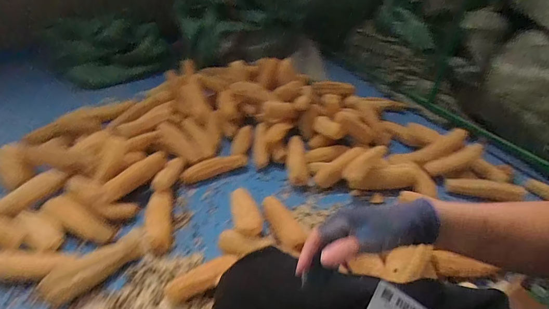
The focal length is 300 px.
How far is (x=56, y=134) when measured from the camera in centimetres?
124.4

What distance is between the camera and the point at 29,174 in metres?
1.093

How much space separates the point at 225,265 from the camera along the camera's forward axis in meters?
0.812

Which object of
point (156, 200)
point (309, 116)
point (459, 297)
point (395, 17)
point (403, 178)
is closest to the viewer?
point (459, 297)

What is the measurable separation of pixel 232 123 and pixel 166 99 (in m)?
0.318

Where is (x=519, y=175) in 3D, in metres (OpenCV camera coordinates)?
(0.970, 0.083, 1.203)

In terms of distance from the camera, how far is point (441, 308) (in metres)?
0.402

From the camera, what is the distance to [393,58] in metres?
1.911

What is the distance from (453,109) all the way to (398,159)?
613 millimetres

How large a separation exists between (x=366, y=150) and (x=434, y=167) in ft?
0.930

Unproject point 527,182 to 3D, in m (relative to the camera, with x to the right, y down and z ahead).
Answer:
(0.967, 0.108, 1.160)

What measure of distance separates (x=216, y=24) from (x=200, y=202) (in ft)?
4.593

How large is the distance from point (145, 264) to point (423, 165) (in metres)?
1.056

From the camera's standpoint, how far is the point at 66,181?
1.033 m

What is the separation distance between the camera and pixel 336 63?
7.567 feet

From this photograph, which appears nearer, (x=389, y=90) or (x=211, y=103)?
(x=211, y=103)

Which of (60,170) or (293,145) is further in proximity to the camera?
(293,145)

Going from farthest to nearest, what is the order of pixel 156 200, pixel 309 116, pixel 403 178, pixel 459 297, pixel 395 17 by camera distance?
1. pixel 395 17
2. pixel 309 116
3. pixel 403 178
4. pixel 156 200
5. pixel 459 297

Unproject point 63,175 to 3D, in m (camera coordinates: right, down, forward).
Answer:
(-0.718, 0.072, 1.031)

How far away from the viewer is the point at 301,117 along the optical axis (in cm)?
142.0

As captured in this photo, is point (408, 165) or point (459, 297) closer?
point (459, 297)

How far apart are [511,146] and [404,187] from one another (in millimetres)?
589

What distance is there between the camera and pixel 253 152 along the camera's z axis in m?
1.278
